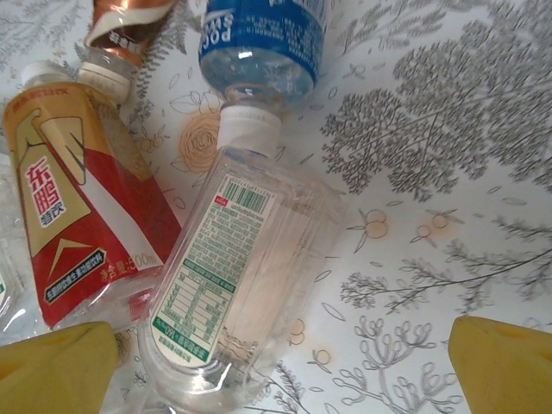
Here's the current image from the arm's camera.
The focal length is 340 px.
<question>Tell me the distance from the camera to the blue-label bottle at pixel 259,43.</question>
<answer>The depth is 15 centimeters.</answer>
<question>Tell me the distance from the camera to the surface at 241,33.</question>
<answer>The depth is 15 centimeters.</answer>
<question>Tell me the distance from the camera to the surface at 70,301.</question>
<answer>The depth is 15 centimeters.</answer>
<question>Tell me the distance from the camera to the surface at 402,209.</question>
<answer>The depth is 17 centimeters.</answer>
